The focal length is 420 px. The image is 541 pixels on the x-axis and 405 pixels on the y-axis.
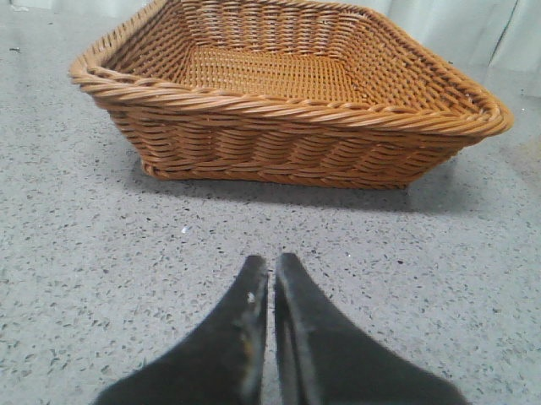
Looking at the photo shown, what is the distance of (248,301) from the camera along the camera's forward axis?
8.3 cm

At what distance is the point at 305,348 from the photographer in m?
0.066

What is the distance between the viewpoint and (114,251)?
0.656 feet

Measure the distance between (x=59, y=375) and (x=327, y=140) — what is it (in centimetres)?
16.2

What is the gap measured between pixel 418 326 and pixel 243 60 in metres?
0.346

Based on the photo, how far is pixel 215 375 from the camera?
0.057 m

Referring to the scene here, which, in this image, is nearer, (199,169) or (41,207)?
(41,207)

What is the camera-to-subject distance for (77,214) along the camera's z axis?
0.723ft

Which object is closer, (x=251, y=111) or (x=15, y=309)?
(x=15, y=309)

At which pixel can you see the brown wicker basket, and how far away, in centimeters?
(288, 147), 23.5 centimeters

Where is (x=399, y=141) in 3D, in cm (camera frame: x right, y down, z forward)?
(6.9, -2.4, 22.5)

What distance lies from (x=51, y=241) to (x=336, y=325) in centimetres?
17.2

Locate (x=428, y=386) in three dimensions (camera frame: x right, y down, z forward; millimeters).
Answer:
(20, 26, 54)

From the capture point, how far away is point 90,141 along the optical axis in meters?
0.290

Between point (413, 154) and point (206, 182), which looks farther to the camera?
point (206, 182)

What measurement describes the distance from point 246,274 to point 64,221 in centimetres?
15.5

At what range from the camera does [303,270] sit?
0.333 ft

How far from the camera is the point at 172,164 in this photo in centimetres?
24.6
